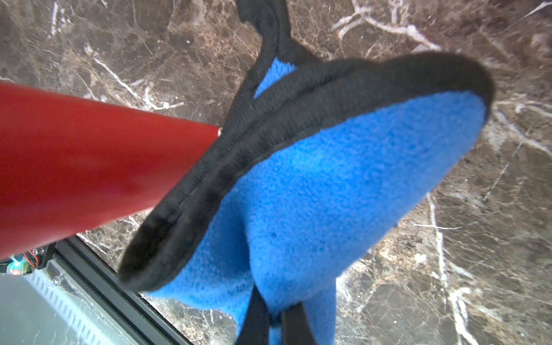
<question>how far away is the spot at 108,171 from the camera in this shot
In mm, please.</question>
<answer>97 millimeters</answer>
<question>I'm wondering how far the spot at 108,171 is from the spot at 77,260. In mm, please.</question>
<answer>311 millimeters</answer>
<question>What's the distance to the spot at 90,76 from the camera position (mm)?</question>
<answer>253 millimeters</answer>
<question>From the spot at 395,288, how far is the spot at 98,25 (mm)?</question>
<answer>438 millimeters</answer>
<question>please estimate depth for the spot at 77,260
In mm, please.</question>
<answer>288 millimeters</answer>
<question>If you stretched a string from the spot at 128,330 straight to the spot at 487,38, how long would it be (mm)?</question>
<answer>499 millimeters</answer>
